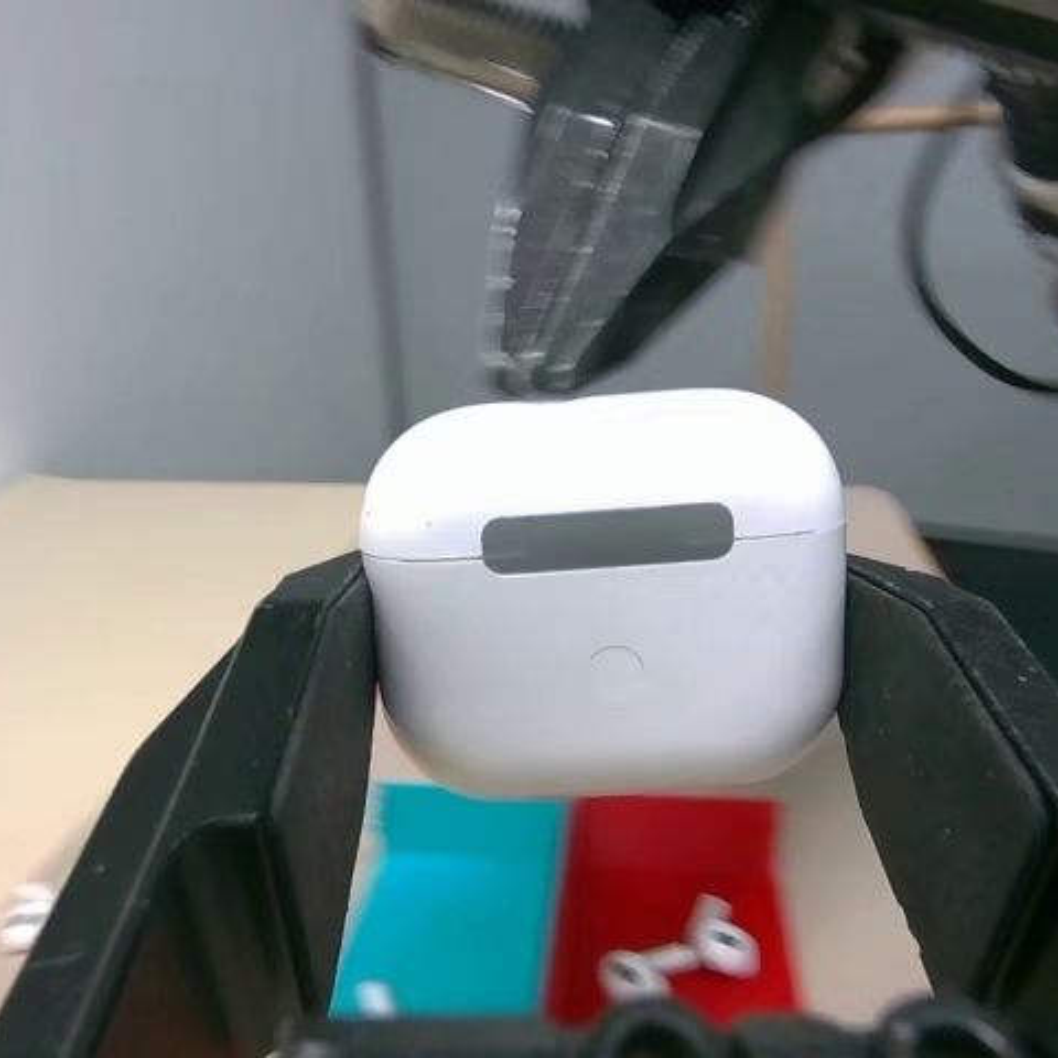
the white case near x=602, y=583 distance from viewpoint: 8.8 centimeters
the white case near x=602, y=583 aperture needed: 4.9 centimeters
